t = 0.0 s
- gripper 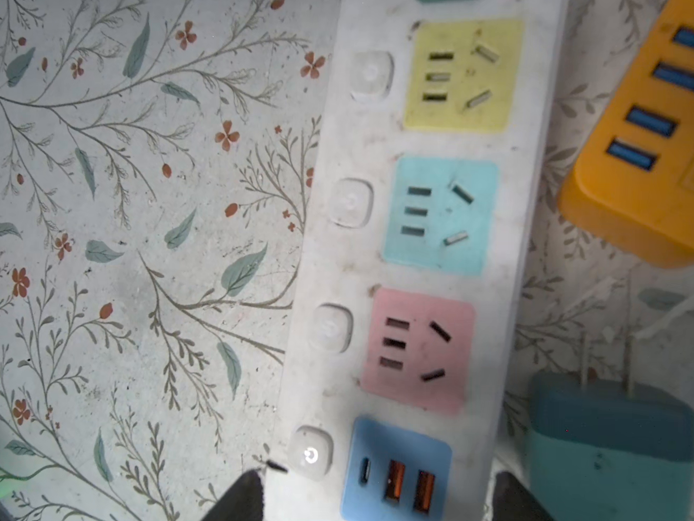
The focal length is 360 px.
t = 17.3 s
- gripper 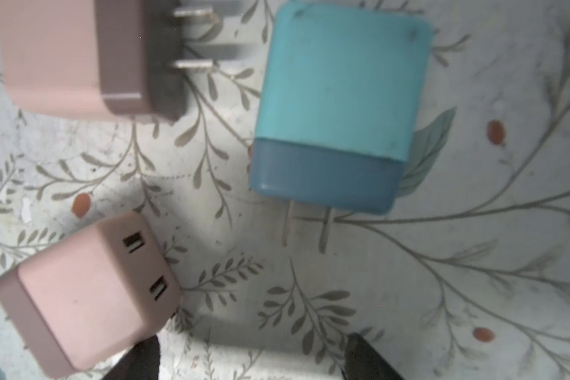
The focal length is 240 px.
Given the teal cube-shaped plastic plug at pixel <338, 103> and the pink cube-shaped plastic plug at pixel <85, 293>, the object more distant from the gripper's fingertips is the teal cube-shaped plastic plug.
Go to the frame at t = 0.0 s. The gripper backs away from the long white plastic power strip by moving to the right.
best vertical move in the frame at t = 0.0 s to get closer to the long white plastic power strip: up
